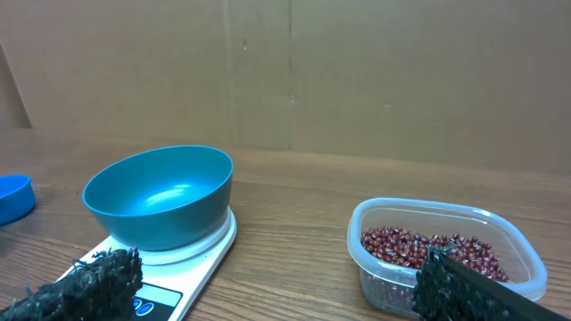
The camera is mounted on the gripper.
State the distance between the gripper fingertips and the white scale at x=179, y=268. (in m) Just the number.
0.257
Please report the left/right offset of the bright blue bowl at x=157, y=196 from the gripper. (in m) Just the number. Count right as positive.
-0.177
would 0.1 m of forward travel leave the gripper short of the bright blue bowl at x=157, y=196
yes
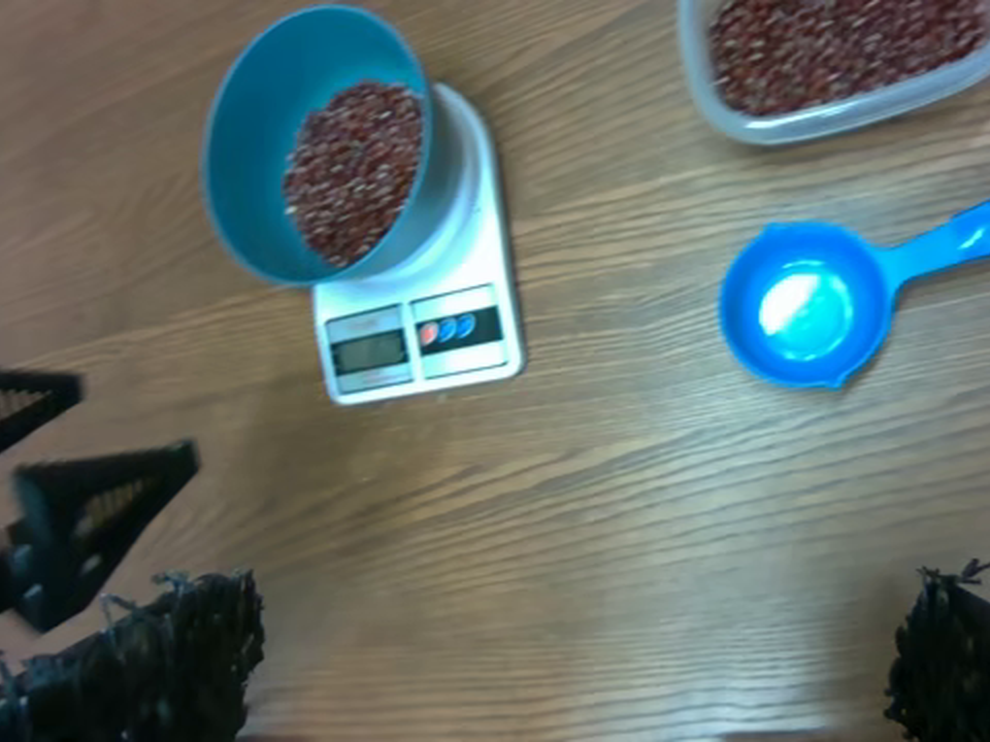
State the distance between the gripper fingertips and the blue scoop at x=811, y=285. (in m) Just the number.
0.321
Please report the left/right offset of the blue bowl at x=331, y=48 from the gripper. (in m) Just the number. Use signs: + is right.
-0.166
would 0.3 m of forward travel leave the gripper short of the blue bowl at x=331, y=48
yes
